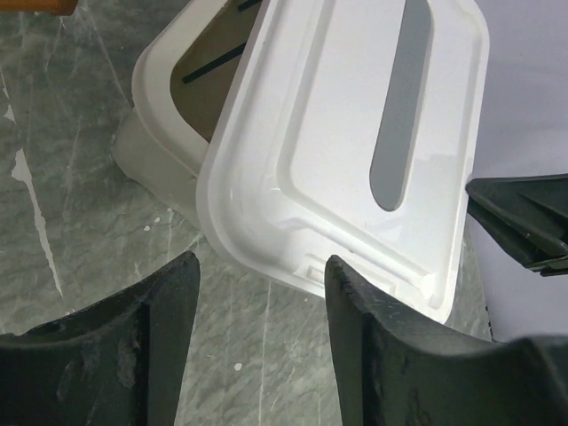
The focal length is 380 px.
Is pixel [470, 75] less than 70 centimeters from the camera?
A) No
B) Yes

B

Is pixel [232, 249] less than 40 centimeters from the camera?
A) Yes
B) No

A

Is pixel [492, 211] less than 10 centimeters from the camera?
A) Yes
B) No

B

Is pixel [354, 347] less than 20 centimeters from the camera?
A) Yes
B) No

A

Is pixel [127, 262] less than 14 centimeters from the camera?
A) No
B) Yes

A

Is pixel [48, 214] less than 10 centimeters from the camera?
A) No
B) Yes

A

i need the depth for pixel [116, 17]
A) 7.3 centimeters
B) 14.7 centimeters
C) 29.7 centimeters
D) 60.0 centimeters

C

I want to know how far pixel [492, 211] is from pixel [470, 75].
A) 84.0 centimeters
B) 12.0 centimeters
C) 43.9 centimeters
D) 22.9 centimeters

B

